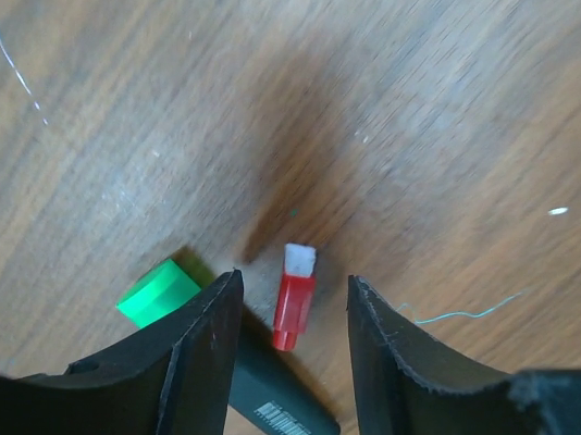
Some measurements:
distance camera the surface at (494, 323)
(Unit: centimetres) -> The camera is 16.8cm from the surface at (494, 323).
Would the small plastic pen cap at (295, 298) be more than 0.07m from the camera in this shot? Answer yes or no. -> yes
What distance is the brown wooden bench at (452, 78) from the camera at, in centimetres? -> Estimated at 13.5cm.
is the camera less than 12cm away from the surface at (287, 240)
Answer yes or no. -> no
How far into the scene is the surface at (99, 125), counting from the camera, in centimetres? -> About 14.4cm.
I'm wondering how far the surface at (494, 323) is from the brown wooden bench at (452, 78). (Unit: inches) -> Roughly 3.9in in a straight line.
